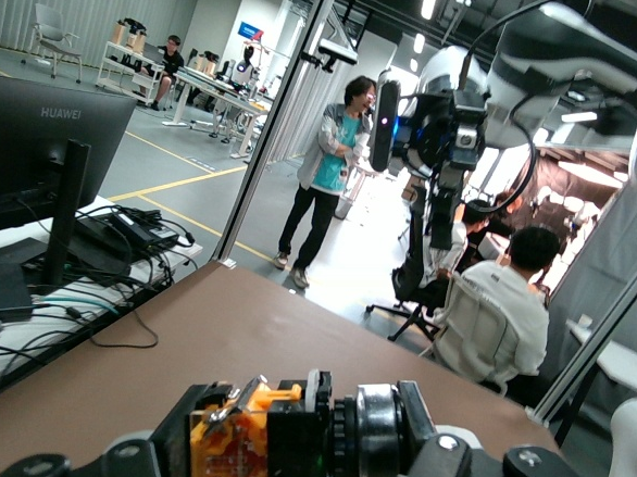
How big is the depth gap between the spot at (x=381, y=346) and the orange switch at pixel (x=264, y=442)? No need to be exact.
Approx. 48 inches

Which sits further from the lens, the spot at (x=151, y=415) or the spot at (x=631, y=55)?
The spot at (x=151, y=415)

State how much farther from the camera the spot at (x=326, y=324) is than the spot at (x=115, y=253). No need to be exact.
Approx. 9 inches

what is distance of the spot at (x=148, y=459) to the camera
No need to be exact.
Approx. 4 inches

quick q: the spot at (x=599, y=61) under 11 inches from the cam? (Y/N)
N

